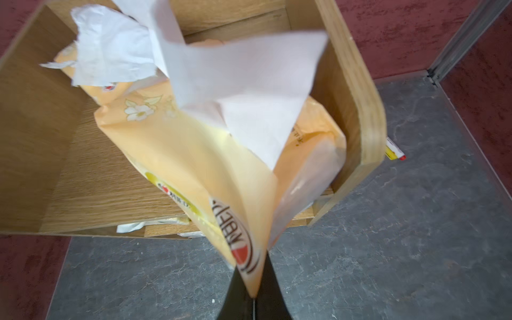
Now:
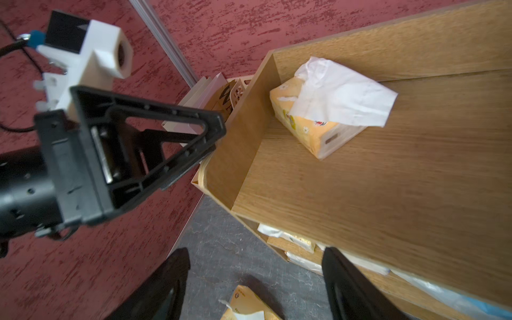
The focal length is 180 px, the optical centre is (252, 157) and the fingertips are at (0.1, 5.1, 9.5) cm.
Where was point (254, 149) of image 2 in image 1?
[61, 142]
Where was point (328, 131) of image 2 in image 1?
[122, 95]
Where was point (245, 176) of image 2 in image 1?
[56, 180]
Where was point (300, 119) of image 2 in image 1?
[88, 87]
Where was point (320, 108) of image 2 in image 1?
[105, 69]
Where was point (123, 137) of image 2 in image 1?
out of view
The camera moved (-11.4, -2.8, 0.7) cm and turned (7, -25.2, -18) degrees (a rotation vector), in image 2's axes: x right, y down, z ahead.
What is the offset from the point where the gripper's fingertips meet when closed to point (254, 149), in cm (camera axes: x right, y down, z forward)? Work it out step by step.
In image 1: (61, 142)
Lens distortion: small
With the camera's turn undone = (61, 142) rotated by (-7, 25.2, 18) degrees = (188, 133)
Parallax in x = 188 - 254 = -66 px
Pixels from centre = 188 - 252 = -64 px
Depth = (focal length * move right - pixels from centre * move ahead) / parallax = (180 * (-11.4) - (-64) * 0.7) / (-66) = (-2052 - (-44.8)) / (-66) = -2007.2 / (-66) = 30.4 cm
Right of the camera = (x - centre x) * depth / focal length = (254 - 252) * 30.4 / 180 = 0.3 cm
Down from the camera = (y - centre y) * depth / focal length = (149 - 157) * 30.4 / 180 = -1.4 cm
Offset = (right, down, depth) - fingertips = (0.3, -1.4, 30.4) - (0.1, 5.1, 9.5) = (0.2, -6.5, 20.9) cm
Between the fingers? no
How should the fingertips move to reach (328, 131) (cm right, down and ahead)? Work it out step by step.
In image 1: (122, 95)
Lens distortion: small
With the camera's turn undone = (122, 95) rotated by (-7, 25.2, 18) degrees = (236, 107)
Parallax in x = 236 - 328 = -92 px
Pixels from centre = 236 - 252 = -16 px
Depth = (focal length * move right - pixels from centre * move ahead) / parallax = (180 * (-11.4) - (-16) * 0.7) / (-92) = (-2052 - (-11.2)) / (-92) = -2040.8 / (-92) = 22.2 cm
Right of the camera: about 9.4 cm
Down from the camera: about -2.9 cm
Offset = (right, down, depth) - fingertips = (9.4, -2.9, 22.2) - (0.1, 5.1, 9.5) = (9.3, -8.0, 12.7) cm
Between the fingers? no
